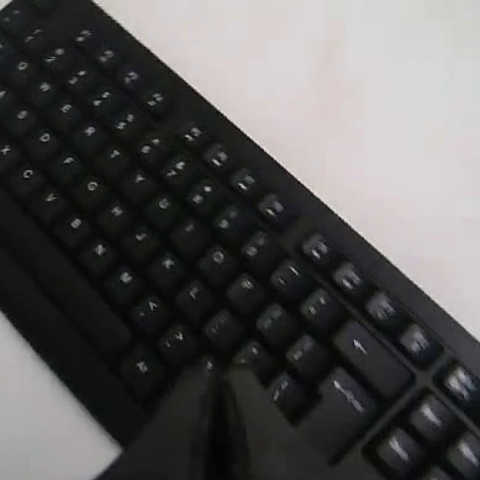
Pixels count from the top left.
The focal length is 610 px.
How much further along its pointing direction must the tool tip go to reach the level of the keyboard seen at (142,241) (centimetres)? Along where the gripper points, the separation between its tips and the keyboard is 17.7 cm.
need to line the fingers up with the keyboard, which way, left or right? For alignment with the keyboard, the direction of travel is left.
